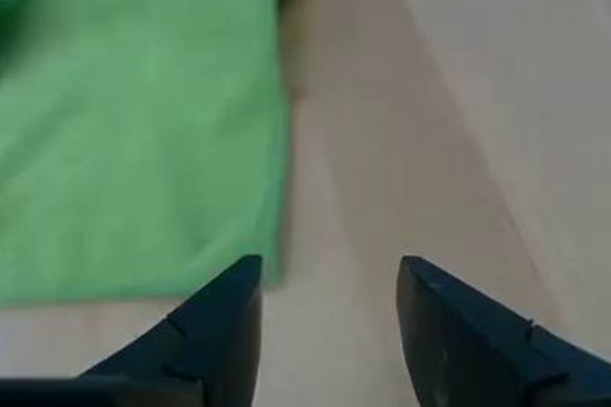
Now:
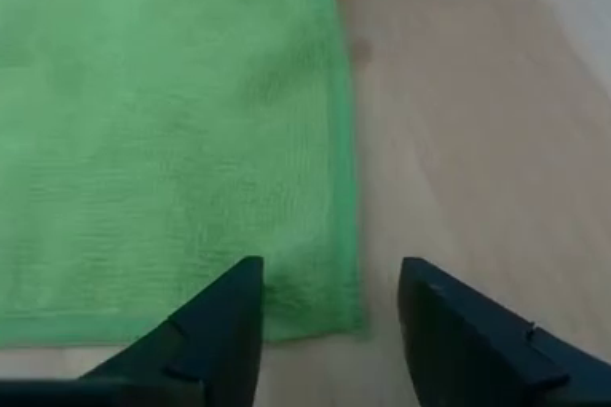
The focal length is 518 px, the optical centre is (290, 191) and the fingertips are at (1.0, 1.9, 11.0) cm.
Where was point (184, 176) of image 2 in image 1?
[178, 188]
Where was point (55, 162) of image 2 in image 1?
[100, 181]
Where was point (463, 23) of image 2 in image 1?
[372, 70]
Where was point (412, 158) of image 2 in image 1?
[324, 170]
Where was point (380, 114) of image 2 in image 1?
[307, 139]
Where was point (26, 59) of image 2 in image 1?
[86, 110]
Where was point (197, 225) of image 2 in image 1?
[186, 220]
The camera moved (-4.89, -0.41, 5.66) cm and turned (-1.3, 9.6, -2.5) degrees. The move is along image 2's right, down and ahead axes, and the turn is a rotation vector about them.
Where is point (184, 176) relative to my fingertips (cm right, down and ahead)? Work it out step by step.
In image 1: (178, 188)
Lens distortion: small
Without the rotation = (178, 188) rotated by (1.3, -9.6, 2.5) degrees = (83, 169)
Disparity in x = 83 - 184 = -101 px
Pixels from centre = 83 - 290 = -207 px
Depth = (focal length * move right - pixels from centre * move ahead) / disparity = (518 * (-4.89) - (-207) * 5.66) / (-101) = (-2533.02 - (-1171.62)) / (-101) = -1361.4 / (-101) = 13.5 cm
Right of the camera = (x - centre x) * depth / focal length = (184 - 290) * 13.5 / 518 = -2.8 cm
Down from the camera = (y - centre y) * depth / focal length = (176 - 191) * 13.5 / 518 = -0.4 cm
From the fingertips = (right, down, depth) - fingertips = (-2.8, -0.4, 13.5) - (1.0, 1.9, 11.0) = (-3.8, -2.3, 2.5) cm
Would closing now pinch that exact spot? no
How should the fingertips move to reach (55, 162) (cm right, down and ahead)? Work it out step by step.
In image 1: (100, 181)
Lens distortion: small
Without the rotation = (100, 181) rotated by (1.3, -9.6, 2.5) degrees = (-5, 157)
Disparity in x = -5 - 55 = -60 px
Pixels from centre = -5 - 290 = -295 px
Depth = (focal length * move right - pixels from centre * move ahead) / disparity = (518 * (-4.89) - (-295) * 5.66) / (-60) = (-2533.02 - (-1669.7)) / (-60) = -863.32 / (-60) = 14.4 cm
Right of the camera = (x - centre x) * depth / focal length = (55 - 290) * 14.4 / 518 = -6.5 cm
Down from the camera = (y - centre y) * depth / focal length = (162 - 191) * 14.4 / 518 = -0.8 cm
From the fingertips = (right, down, depth) - fingertips = (-6.5, -0.8, 14.4) - (1.0, 1.9, 11.0) = (-7.5, -2.7, 3.4) cm
Would closing now pinch that exact spot? no
